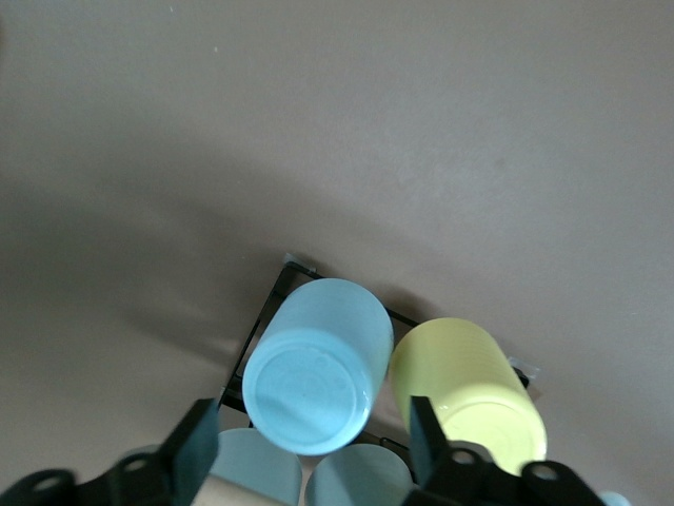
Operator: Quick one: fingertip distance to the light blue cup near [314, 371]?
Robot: 19 millimeters
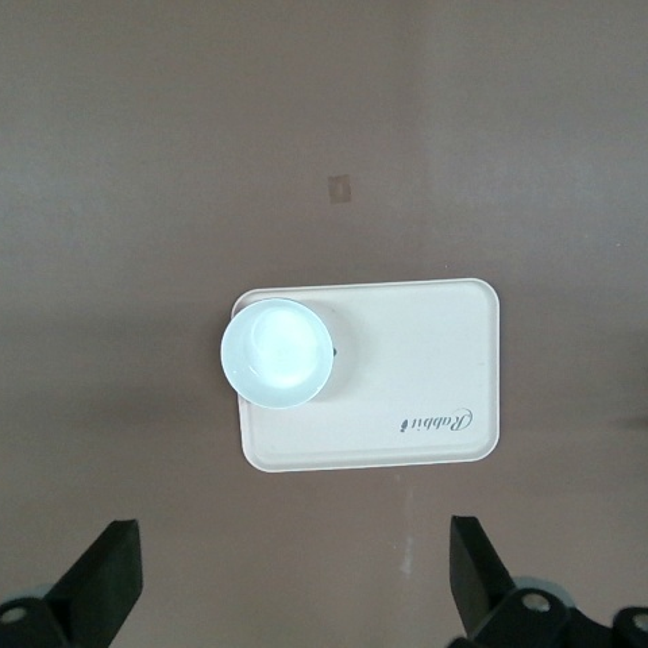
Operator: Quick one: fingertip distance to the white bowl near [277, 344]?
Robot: 432 millimeters
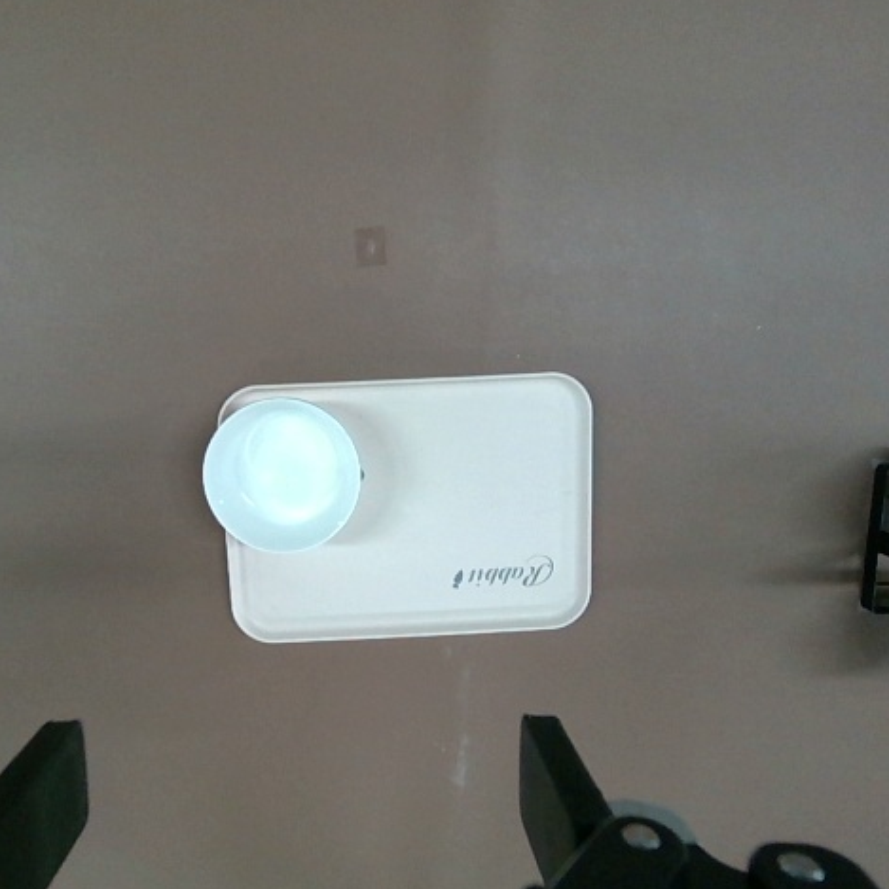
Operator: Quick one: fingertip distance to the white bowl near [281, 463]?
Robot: 435 millimeters
